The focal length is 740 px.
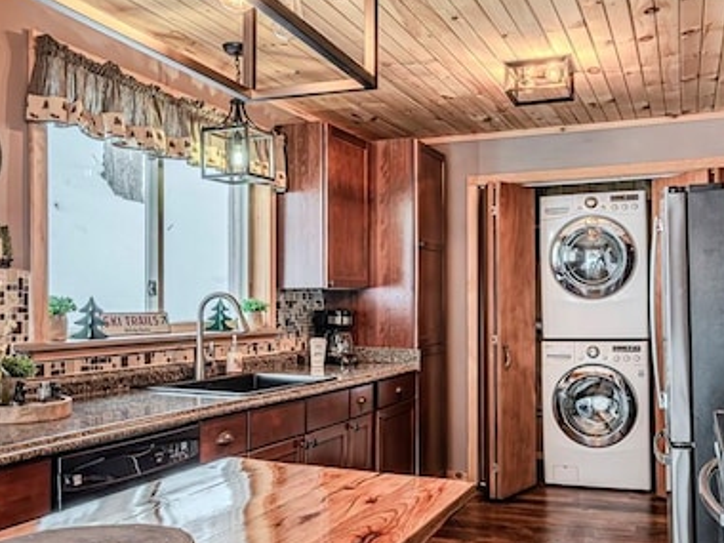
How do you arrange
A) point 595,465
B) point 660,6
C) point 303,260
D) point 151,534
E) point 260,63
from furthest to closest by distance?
point 595,465
point 303,260
point 260,63
point 660,6
point 151,534

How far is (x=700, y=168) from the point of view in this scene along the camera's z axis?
172 inches

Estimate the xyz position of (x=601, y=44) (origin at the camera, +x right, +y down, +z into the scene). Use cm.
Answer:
(103, -98, 319)

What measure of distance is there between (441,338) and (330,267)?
3.59 feet

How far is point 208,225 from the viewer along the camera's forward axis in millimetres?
3775

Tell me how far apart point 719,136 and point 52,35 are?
362cm

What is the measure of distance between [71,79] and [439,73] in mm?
1706

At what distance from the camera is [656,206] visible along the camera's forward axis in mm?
4781

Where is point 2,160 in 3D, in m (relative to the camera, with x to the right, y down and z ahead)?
(-1.21, -0.37, 2.54)

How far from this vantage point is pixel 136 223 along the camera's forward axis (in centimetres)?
324

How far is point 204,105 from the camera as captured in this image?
347 centimetres

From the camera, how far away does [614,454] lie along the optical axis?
15.7 ft

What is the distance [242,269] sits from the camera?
13.1 feet

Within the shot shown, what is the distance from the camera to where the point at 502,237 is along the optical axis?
4.64 meters

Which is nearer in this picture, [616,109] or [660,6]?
[660,6]

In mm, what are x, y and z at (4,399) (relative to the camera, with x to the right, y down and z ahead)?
(-1064, 382, 2218)

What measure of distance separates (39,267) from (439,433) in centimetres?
286

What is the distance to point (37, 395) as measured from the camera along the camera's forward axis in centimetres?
245

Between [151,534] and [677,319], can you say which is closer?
[151,534]

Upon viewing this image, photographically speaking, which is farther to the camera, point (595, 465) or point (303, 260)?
point (595, 465)

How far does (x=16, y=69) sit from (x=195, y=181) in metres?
1.15

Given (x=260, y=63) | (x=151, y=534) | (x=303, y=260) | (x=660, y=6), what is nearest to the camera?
(x=151, y=534)

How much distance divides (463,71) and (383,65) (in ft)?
1.29
